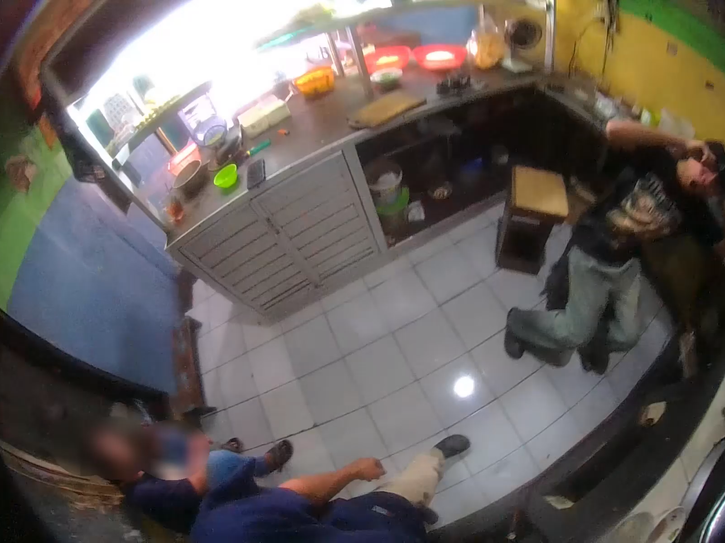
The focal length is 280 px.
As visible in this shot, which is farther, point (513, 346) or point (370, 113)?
point (513, 346)

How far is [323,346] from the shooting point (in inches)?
63.06

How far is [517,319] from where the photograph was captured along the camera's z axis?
1.25 meters

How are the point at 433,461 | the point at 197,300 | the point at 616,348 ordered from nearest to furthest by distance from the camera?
the point at 433,461 < the point at 616,348 < the point at 197,300

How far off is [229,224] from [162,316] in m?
1.16

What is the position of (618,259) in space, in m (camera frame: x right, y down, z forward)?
(0.982, -0.040, 0.734)

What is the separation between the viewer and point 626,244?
685mm

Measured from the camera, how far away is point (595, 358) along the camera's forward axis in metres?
1.00

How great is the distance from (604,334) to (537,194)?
73.2 centimetres

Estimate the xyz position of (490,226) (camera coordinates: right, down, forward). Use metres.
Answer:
(0.809, -0.287, 1.622)

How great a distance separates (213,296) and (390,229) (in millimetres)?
1538

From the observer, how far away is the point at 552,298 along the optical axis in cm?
136.0

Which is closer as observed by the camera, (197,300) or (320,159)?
(320,159)

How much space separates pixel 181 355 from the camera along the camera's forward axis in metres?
1.60

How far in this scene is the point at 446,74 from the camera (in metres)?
1.04

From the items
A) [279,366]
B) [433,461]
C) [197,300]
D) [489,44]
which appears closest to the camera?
[433,461]

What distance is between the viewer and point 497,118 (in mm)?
1492

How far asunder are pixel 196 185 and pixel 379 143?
1.05m

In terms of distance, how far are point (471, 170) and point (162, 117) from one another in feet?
6.13

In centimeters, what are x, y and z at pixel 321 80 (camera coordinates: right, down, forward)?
(-24.5, -103.1, 124.8)

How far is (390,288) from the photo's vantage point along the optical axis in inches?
64.57

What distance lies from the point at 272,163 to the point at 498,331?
54.24 inches

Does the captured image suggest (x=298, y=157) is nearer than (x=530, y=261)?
Yes
